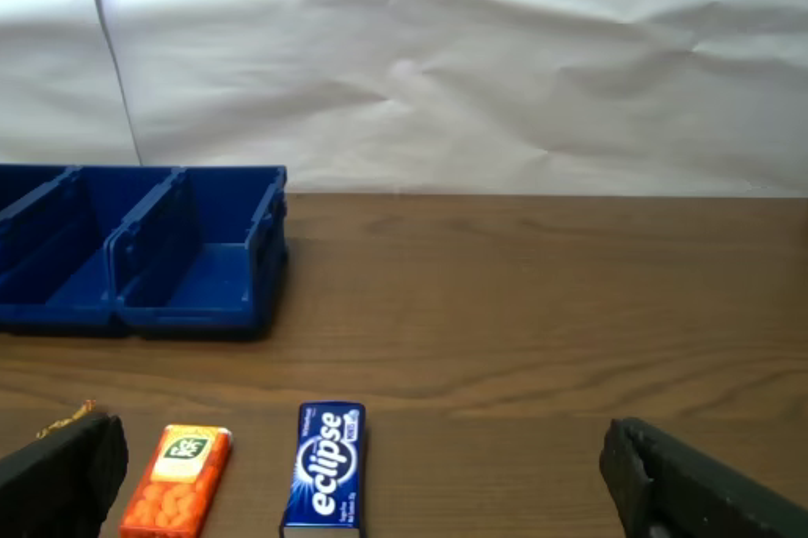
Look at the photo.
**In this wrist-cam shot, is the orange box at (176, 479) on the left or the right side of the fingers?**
Left.

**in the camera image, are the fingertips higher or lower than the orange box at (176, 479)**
Higher.

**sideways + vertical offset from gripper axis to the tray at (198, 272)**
Left 156 mm, then down 149 mm.

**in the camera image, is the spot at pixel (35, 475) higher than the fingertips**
No.

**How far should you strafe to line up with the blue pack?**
Left 26 mm.

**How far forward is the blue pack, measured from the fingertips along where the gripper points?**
104 mm.

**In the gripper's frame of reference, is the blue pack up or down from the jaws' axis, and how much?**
Down 140 mm.

